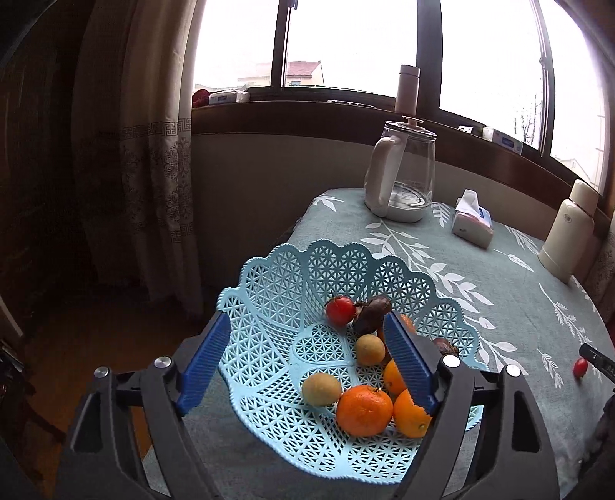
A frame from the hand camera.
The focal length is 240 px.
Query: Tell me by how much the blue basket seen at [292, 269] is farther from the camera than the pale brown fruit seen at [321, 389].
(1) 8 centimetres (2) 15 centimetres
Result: 1
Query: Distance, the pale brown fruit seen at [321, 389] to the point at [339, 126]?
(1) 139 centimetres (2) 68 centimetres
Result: 2
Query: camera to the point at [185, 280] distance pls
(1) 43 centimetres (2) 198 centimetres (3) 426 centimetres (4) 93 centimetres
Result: 4
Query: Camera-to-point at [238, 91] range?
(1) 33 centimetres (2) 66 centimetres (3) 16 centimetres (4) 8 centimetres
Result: 2
